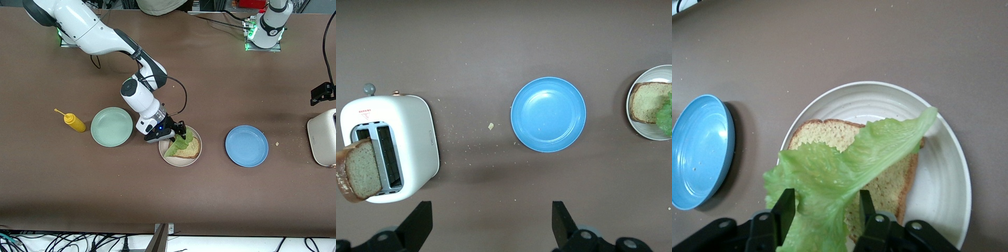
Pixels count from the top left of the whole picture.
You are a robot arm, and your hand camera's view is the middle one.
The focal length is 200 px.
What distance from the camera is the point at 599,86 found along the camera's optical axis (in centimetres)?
54.8

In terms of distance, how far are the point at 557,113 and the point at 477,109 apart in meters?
0.22

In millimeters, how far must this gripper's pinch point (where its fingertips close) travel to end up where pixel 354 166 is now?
318

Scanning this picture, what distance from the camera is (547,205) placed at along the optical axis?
23.26 inches

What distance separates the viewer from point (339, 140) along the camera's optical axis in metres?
0.56

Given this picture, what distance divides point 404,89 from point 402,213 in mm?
358

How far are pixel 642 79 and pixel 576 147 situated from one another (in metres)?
0.25

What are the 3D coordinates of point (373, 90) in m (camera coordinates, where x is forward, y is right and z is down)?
(0.410, -0.270, -0.077)

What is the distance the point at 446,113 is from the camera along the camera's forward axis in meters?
0.56

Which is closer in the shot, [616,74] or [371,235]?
[616,74]

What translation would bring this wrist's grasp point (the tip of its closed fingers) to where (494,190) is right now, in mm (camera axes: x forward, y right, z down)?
(420, -23, 116)

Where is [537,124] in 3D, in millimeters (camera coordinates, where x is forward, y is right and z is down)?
(551, 87, -10)

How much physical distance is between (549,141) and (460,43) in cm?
35.4

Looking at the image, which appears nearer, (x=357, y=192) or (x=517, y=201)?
(x=357, y=192)

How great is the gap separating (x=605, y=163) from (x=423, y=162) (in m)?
0.49

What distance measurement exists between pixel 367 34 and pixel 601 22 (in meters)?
0.61

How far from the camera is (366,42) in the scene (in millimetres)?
530

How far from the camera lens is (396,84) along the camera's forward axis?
1.785 ft

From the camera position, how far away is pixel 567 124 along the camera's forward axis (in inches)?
21.64

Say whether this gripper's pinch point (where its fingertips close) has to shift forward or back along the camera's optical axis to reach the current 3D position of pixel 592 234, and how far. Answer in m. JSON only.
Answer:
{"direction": "back", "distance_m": 0.061}

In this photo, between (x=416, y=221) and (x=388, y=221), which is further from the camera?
(x=388, y=221)

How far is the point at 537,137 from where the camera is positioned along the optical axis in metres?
0.56

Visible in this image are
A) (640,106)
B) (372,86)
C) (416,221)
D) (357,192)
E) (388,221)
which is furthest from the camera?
(388,221)

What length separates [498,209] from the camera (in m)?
0.59

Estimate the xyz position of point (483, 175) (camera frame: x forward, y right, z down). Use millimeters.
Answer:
(579, -64, 135)

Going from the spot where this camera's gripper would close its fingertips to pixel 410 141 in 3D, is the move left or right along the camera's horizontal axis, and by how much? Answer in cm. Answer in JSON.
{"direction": "left", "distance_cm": 18.5}

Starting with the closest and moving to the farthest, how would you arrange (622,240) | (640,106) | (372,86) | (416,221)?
(622,240), (416,221), (372,86), (640,106)
